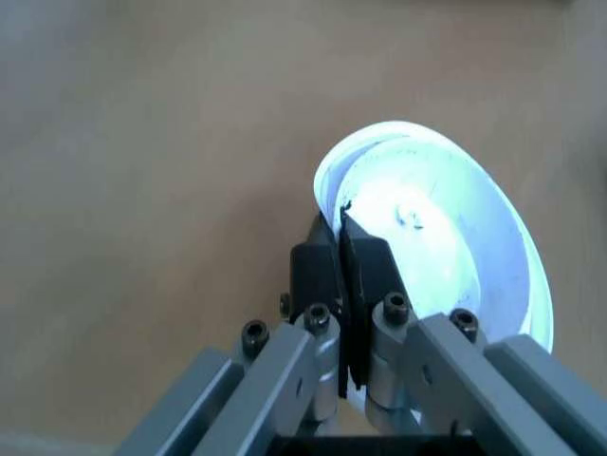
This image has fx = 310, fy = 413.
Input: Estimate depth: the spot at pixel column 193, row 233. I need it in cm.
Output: approximately 23.3 cm
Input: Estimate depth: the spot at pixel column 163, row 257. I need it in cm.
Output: approximately 22.6 cm
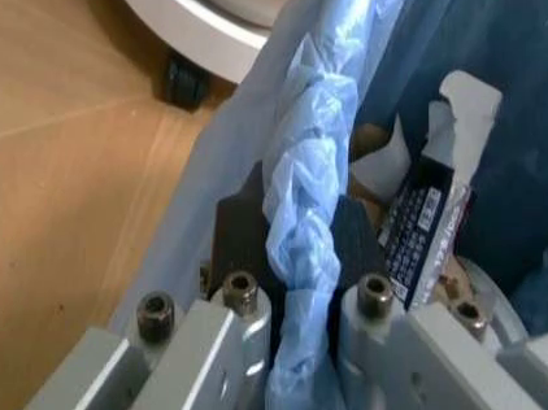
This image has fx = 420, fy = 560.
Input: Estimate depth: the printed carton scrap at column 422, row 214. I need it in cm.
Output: approximately 19.4 cm
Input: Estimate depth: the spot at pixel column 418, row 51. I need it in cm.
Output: approximately 19.0 cm
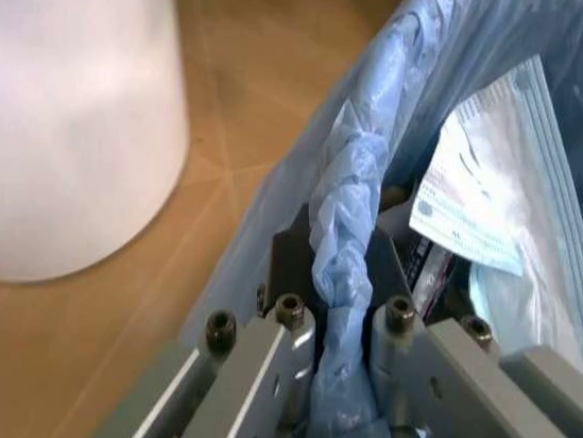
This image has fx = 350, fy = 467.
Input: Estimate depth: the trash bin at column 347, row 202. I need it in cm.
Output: approximately 10.5 cm
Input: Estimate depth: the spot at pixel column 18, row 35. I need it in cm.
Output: approximately 26.0 cm
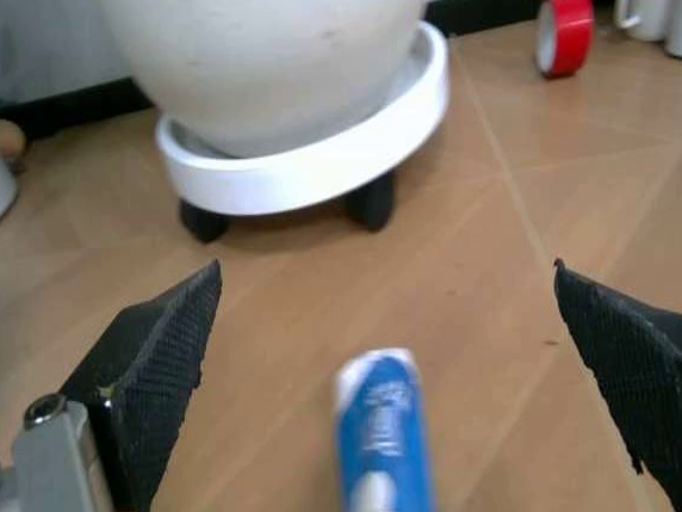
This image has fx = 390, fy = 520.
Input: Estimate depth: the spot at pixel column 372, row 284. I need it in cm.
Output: approximately 42.9 cm
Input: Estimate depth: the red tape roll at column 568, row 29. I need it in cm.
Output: approximately 57.3 cm
